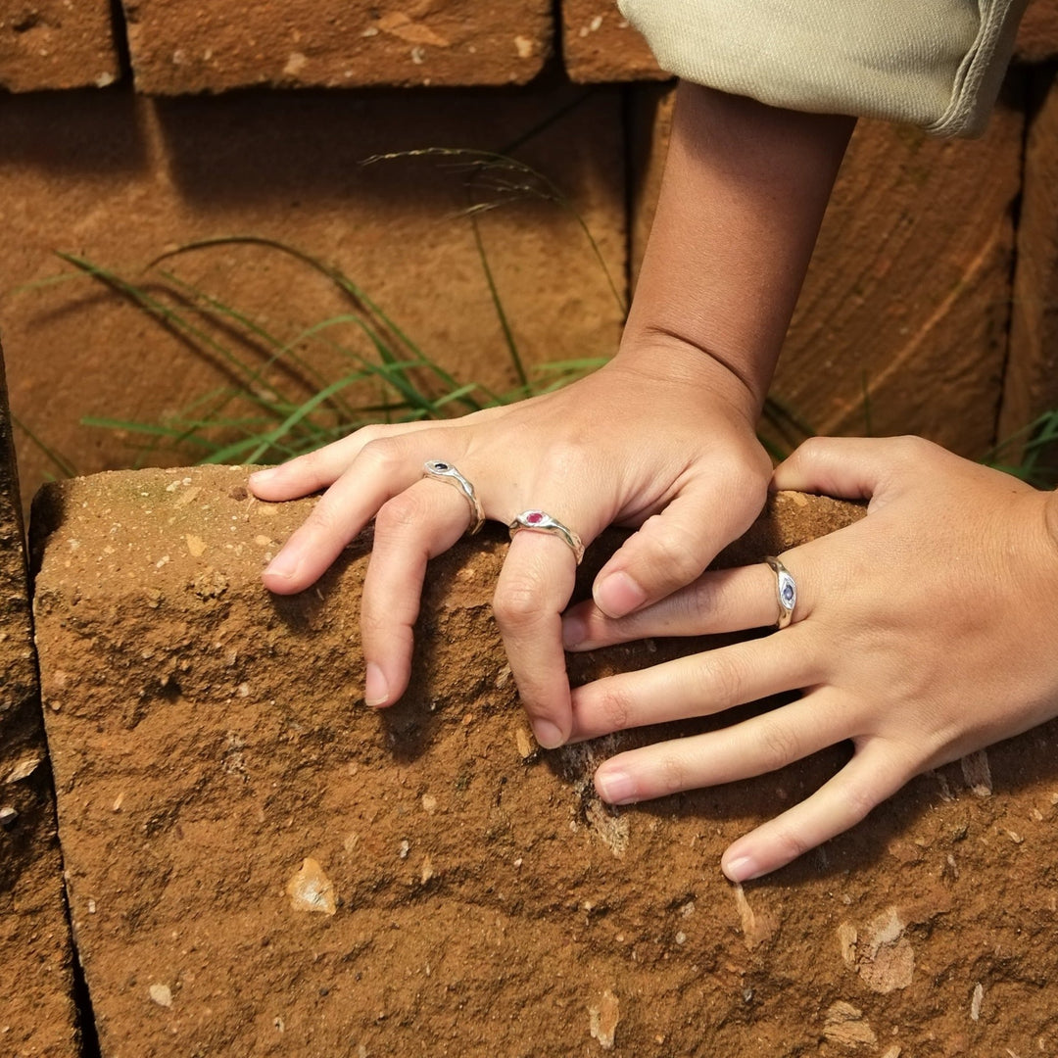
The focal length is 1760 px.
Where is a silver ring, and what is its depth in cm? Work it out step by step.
Pixel: (548, 527)
Edges: (515, 515), (583, 546)
Apparent span = sqrt((583 - 515)^2 + (546 - 515)^2) = 75 px
Real span ≈ 2.0 cm
Depth = focal length * real span / apparent span = 1760 * 2.0 / 75 = 46.9 cm
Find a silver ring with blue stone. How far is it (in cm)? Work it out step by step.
Pixel: (461, 486)
Edges: (433, 459), (484, 524)
Apparent span = sqrt((484 - 433)^2 + (524 - 459)^2) = 83 px
Real span ≈ 2.3 cm
Depth = focal length * real span / apparent span = 1760 * 2.3 / 83 = 48.8 cm
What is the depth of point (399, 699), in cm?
48.6
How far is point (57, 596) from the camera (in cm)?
47.2
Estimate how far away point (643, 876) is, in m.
0.498
